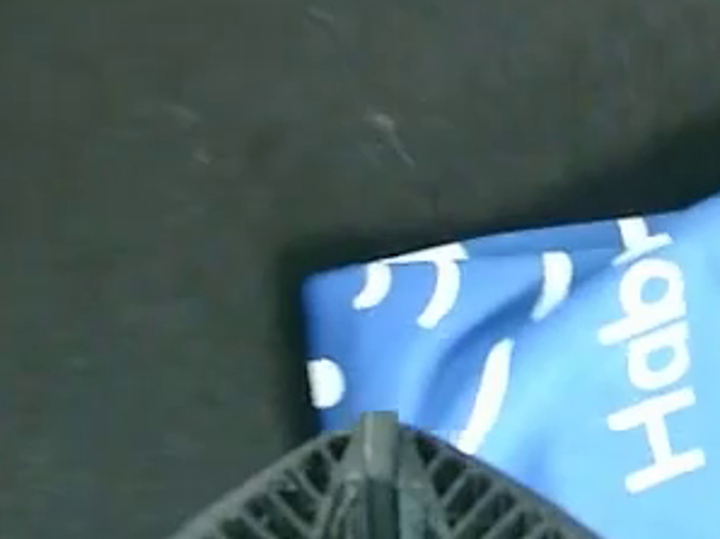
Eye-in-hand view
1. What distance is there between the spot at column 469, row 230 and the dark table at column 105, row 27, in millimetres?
Estimated: 110 mm.
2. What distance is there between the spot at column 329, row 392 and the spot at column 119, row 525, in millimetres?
Estimated: 76 mm.
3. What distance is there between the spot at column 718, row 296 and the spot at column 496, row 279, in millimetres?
Estimated: 47 mm.
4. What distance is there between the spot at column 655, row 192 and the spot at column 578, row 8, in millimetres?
Estimated: 50 mm.
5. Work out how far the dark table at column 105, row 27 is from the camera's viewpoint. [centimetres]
Its depth is about 29.6 cm.
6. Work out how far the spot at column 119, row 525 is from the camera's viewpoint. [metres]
It's roughly 0.274 m from the lens.
